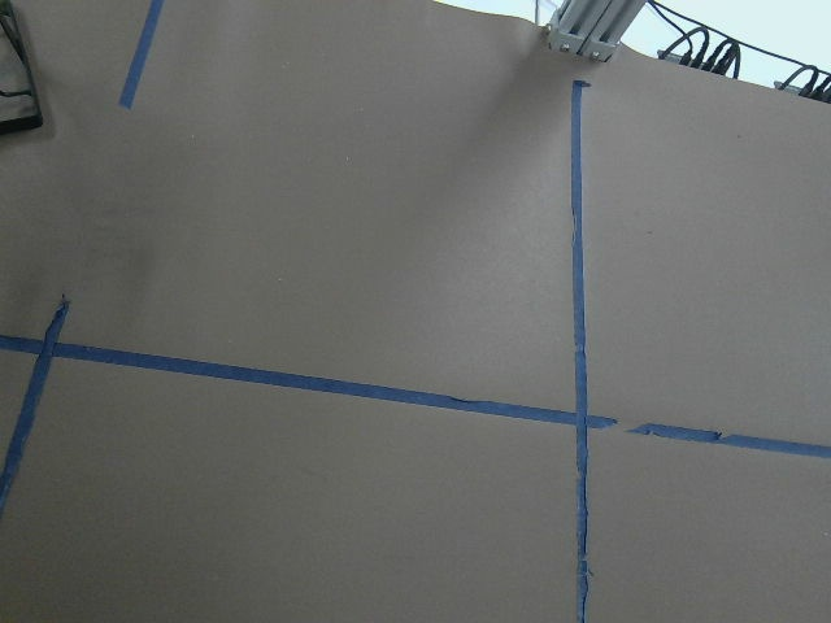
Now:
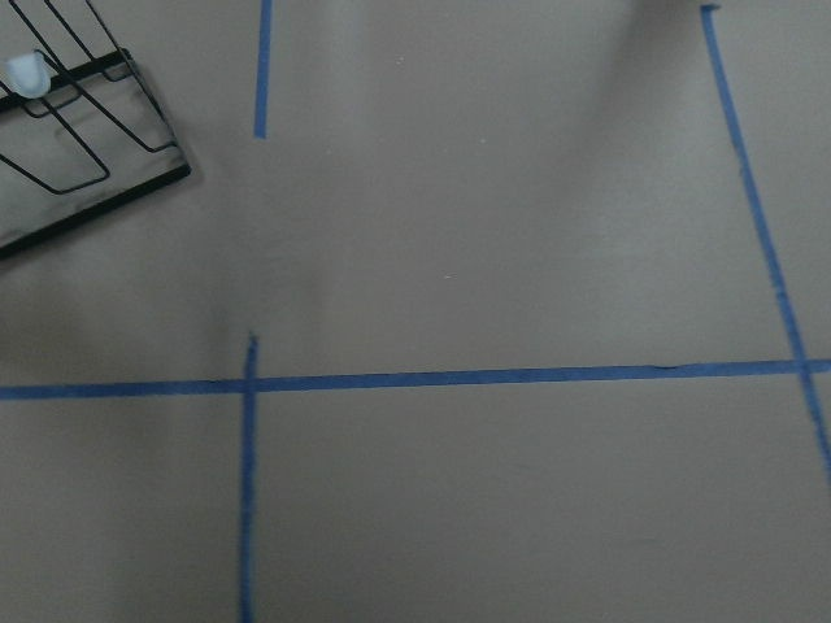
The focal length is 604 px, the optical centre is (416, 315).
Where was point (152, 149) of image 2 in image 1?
[5, 94]
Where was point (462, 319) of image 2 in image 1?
[283, 322]
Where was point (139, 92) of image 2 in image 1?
[3, 35]
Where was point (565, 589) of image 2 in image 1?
[318, 596]
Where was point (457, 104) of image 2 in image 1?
[329, 118]
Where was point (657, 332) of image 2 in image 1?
[463, 368]
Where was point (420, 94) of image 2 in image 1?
[295, 100]
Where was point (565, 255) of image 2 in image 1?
[396, 280]
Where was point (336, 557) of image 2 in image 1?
[96, 534]
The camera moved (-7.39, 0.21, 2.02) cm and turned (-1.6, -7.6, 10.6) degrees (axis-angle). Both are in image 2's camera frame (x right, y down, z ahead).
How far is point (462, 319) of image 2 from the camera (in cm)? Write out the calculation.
Match in image 1: (283, 322)
Lens distortion: small
Corrected for the turn = (283, 322) rotated by (1.6, 7.6, -10.6) degrees = (367, 322)
Parallax in x = 367 - 462 = -95 px
Pixels from centre = 367 - 416 = -49 px
Depth = (focal length × move right - pixels from centre × move ahead) / parallax = (604 × (-7.39) - (-49) × 2.02) / (-95) = (-4463.56 - (-98.98)) / (-95) = -4364.58 / (-95) = 45.9 cm
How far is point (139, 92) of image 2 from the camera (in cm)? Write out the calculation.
Match in image 1: (3, 35)
Lens distortion: small
Corrected for the turn = (3, 35) rotated by (1.6, 7.6, -10.6) degrees = (66, 106)
Parallax in x = 66 - 139 = -73 px
Pixels from centre = 66 - 416 = -350 px
Depth = (focal length × move right - pixels from centre × move ahead) / parallax = (604 × (-7.39) - (-350) × 2.02) / (-73) = (-4463.56 - (-707)) / (-73) = -3756.56 / (-73) = 51.5 cm
